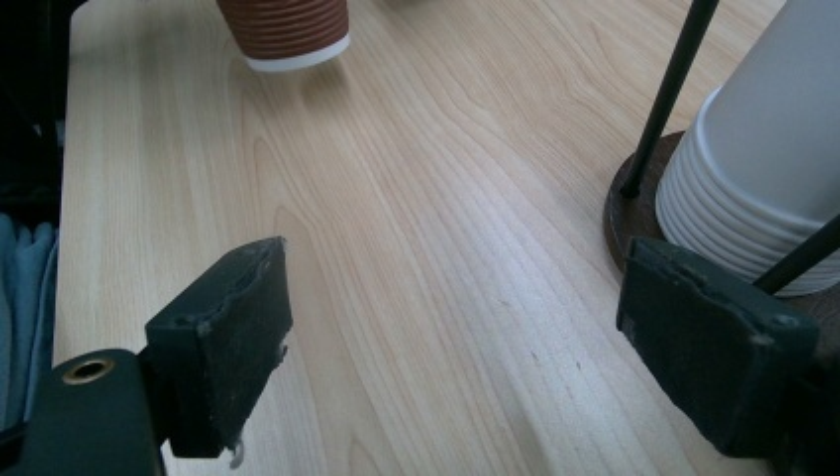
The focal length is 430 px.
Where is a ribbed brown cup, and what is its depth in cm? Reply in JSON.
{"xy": [284, 28], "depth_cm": 22.0}
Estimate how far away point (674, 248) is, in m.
0.088
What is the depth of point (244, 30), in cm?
22.5
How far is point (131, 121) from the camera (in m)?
0.292
